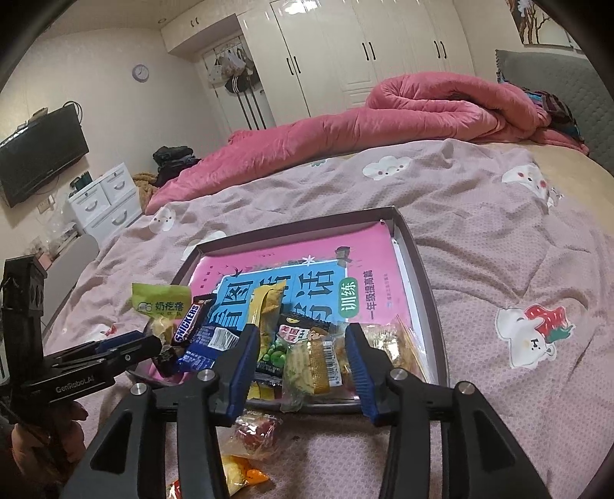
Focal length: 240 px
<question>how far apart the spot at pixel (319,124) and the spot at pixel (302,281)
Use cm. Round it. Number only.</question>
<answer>58</answer>
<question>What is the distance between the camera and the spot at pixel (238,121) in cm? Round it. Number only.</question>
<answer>279</answer>
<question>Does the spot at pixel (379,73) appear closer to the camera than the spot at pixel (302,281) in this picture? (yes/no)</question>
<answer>no</answer>
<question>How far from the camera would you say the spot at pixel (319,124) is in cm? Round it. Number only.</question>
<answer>62</answer>
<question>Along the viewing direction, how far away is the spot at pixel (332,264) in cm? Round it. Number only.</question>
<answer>27</answer>
